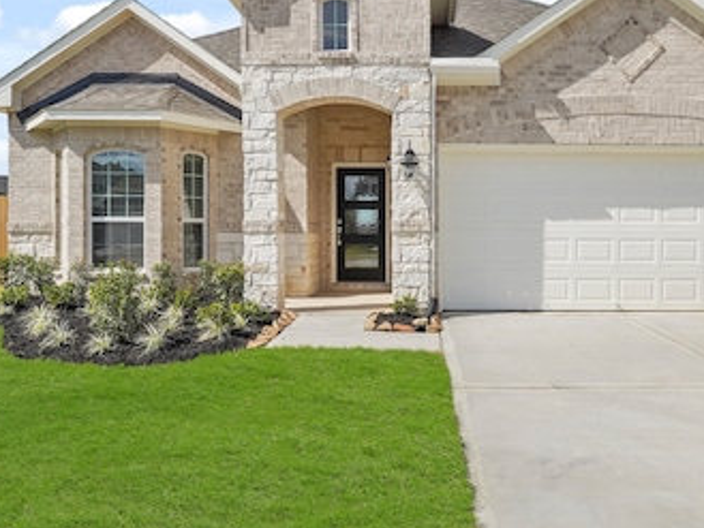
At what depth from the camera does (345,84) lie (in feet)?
36.4

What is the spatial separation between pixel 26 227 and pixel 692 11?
12.1m

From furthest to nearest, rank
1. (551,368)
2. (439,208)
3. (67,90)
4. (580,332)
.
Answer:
1. (67,90)
2. (439,208)
3. (580,332)
4. (551,368)

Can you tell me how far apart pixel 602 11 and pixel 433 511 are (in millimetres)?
9597

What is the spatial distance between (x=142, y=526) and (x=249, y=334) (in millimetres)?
5676

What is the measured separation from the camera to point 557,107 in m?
11.5

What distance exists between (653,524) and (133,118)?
34.5 ft

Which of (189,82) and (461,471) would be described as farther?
(189,82)

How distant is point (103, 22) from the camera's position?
46.1 feet

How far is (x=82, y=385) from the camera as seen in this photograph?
754 cm

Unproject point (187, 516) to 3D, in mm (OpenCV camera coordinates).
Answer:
(-899, 1391, 4301)

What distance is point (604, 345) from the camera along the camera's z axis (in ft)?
29.8

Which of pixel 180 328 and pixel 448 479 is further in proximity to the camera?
pixel 180 328

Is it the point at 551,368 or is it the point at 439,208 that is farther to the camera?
the point at 439,208

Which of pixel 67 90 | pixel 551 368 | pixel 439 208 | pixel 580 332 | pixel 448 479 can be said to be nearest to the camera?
pixel 448 479

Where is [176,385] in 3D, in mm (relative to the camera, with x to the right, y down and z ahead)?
(-1649, 1151, 7353)

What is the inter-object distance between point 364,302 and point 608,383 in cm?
577

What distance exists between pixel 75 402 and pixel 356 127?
27.0ft

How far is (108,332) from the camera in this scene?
935 cm

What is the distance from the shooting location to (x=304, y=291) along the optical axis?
1350 cm

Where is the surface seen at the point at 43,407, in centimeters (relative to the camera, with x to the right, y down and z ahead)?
(-264, 123, 678)

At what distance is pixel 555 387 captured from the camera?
278 inches

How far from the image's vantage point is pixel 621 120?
11.5m
